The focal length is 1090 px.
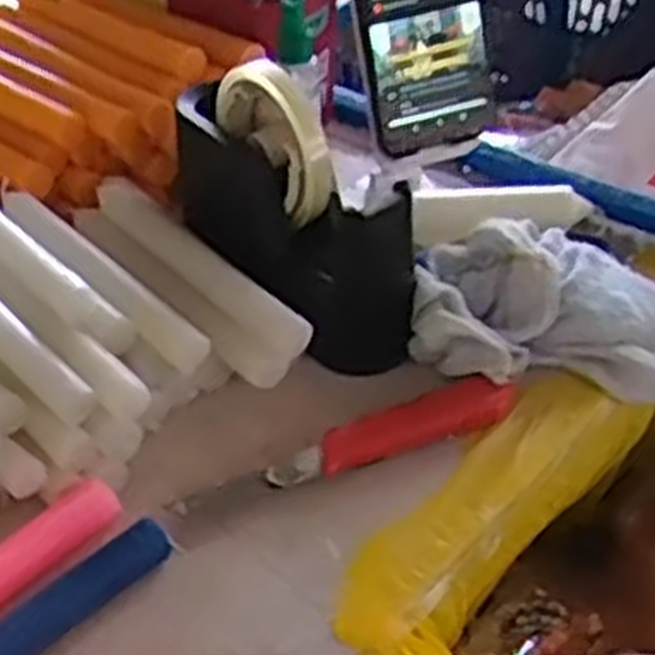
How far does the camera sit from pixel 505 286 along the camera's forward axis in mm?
620

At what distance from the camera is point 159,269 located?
637 mm

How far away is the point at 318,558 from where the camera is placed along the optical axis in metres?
0.525

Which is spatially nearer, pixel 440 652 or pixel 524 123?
pixel 440 652

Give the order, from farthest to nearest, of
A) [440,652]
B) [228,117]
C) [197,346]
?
[228,117] > [197,346] > [440,652]

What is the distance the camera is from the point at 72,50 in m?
0.788

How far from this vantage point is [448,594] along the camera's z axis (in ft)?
1.712

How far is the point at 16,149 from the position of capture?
0.716 m

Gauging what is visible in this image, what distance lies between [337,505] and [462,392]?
9.4cm

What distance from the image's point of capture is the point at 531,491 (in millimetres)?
561

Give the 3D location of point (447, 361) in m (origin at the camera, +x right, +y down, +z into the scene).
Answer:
(0.063, 0.020, 0.606)

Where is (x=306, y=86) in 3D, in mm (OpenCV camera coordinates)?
(-15, -149, 719)

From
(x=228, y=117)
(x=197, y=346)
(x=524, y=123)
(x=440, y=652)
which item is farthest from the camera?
(x=524, y=123)

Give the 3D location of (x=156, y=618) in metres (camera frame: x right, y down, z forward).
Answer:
(-0.079, 0.134, 0.489)

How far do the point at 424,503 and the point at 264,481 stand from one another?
0.080 m

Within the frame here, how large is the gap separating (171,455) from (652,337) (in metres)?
0.267

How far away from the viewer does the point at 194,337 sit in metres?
0.570

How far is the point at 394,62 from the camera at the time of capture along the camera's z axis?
0.672 metres

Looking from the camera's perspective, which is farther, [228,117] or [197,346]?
[228,117]

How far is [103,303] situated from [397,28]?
0.236 meters

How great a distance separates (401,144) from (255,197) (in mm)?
97

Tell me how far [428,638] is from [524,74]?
2.884 ft

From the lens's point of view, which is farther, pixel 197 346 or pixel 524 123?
pixel 524 123
